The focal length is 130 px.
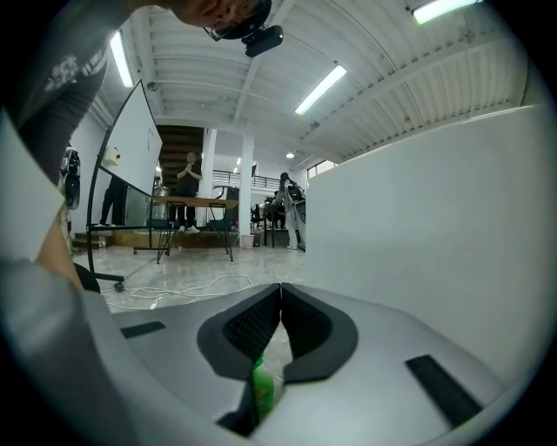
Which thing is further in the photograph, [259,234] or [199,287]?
[259,234]

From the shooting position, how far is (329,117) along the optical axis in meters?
2.455

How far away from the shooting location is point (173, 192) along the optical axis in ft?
9.877

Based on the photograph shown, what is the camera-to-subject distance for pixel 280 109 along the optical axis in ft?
7.709

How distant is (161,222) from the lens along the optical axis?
2.616 m

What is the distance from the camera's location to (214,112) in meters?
2.298

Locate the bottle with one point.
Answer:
(262, 390)

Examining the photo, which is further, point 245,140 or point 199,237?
point 245,140

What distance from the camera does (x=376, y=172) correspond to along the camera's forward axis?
162 mm

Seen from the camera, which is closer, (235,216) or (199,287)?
(199,287)

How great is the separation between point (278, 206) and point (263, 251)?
0.950 m

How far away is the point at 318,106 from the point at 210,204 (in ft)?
9.344

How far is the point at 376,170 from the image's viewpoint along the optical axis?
0.528ft

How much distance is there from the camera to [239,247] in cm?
258.0

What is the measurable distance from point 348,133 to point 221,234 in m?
4.027

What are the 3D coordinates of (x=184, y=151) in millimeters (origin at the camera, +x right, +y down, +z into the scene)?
(-2607, -1884, 2903)

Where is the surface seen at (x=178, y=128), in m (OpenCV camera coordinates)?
(-2.506, -2.282, 2.411)

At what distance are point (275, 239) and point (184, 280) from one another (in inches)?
88.78
